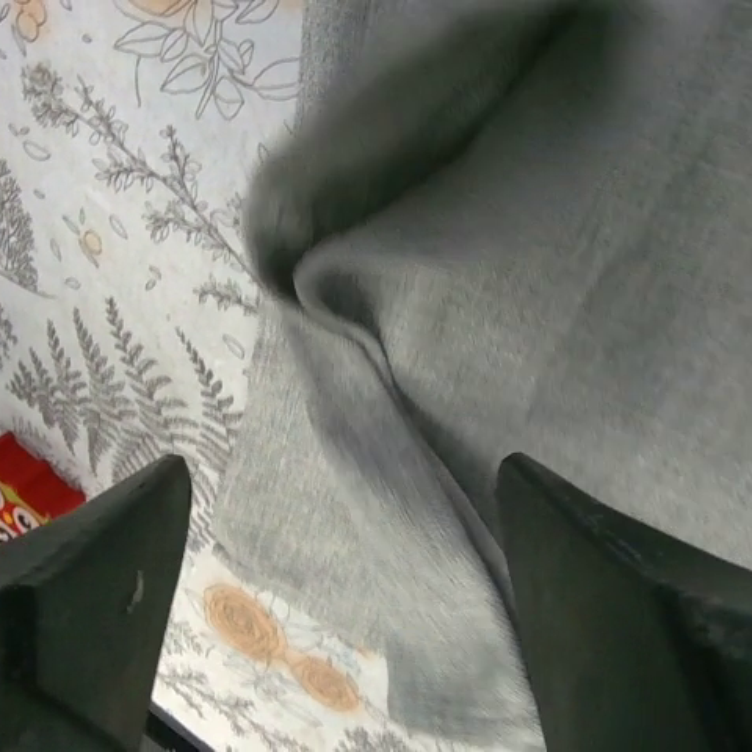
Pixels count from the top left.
Tell me which way, left or right, the TCP should go for the grey cloth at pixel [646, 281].
=> right
Estimate the distance between the fingertips and the small red toy at pixel [19, 497]. Answer in centimeters. Leave out the unit.
=> 19.2
How far does the TCP still need to travel forward to reach the level of the grey cloth? Answer in centimeters. Leave out the unit.
=> 2.5
